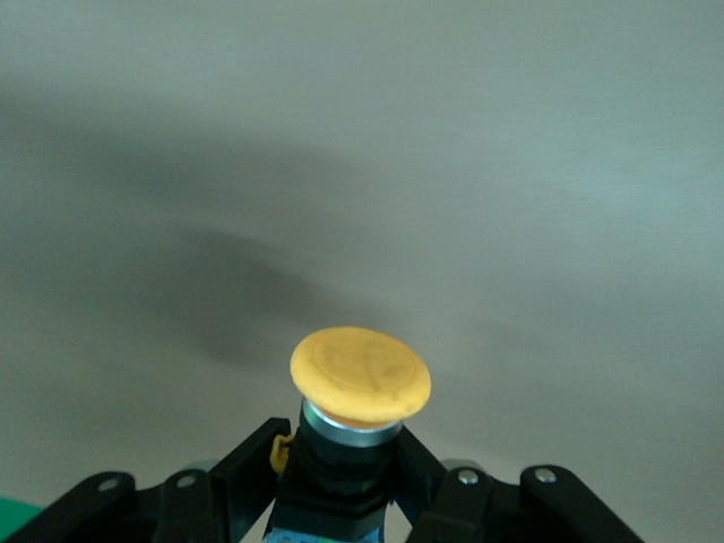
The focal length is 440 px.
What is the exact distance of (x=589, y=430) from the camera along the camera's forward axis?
282mm

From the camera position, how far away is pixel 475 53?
0.767 feet

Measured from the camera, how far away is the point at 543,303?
0.265 metres

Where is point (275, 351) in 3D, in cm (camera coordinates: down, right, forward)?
(5.1, -5.8, 28.6)

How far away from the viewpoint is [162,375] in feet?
0.975

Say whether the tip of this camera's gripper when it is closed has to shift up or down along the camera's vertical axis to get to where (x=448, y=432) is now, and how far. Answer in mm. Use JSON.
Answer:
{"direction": "down", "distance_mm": 46}

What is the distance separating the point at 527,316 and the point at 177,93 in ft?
0.806

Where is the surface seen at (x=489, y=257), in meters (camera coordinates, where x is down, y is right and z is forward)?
(-0.009, 0.074, 0.260)

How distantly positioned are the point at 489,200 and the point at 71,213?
0.844 feet

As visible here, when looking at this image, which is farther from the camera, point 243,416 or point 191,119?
point 243,416

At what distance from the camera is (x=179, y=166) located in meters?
0.261

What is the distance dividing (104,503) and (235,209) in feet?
0.623

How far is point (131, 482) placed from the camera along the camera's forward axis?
0.358 ft

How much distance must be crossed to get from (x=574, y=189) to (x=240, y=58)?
0.202 meters

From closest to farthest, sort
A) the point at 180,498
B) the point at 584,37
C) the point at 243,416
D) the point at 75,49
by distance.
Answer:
the point at 180,498 < the point at 584,37 < the point at 75,49 < the point at 243,416

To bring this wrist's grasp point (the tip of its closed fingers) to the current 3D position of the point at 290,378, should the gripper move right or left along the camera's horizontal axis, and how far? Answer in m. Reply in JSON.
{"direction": "left", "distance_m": 0.038}

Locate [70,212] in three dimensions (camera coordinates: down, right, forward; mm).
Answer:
(-39, -185, 273)

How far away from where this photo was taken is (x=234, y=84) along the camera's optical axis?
24.7cm

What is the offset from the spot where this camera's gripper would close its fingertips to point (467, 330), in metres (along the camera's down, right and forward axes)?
(-0.024, 0.075, 0.109)

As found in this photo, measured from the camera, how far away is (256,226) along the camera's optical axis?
0.875ft

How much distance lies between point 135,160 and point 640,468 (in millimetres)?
378

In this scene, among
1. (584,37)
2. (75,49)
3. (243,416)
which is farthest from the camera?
(243,416)

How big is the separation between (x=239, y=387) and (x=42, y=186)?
0.581ft

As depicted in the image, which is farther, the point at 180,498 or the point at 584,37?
the point at 584,37

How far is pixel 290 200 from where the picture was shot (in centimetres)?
26.1

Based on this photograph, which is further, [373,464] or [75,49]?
[75,49]

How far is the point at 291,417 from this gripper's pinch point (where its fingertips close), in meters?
0.145
